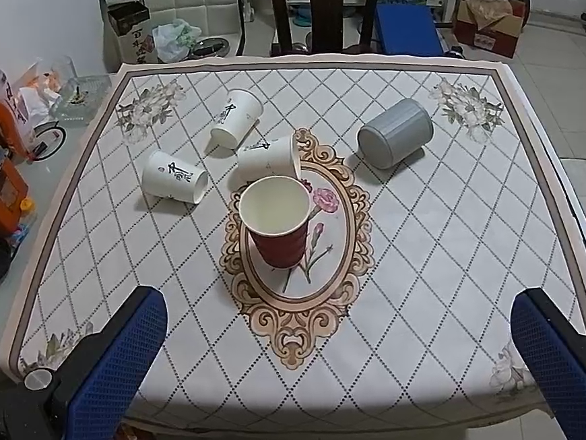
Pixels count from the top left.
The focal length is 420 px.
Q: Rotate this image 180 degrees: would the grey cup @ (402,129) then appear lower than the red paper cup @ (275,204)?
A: yes
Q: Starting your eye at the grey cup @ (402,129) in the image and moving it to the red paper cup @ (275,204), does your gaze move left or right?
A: left
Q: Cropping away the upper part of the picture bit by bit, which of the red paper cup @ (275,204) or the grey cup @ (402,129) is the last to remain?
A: the red paper cup
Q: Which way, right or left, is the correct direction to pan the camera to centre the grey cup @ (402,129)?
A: right
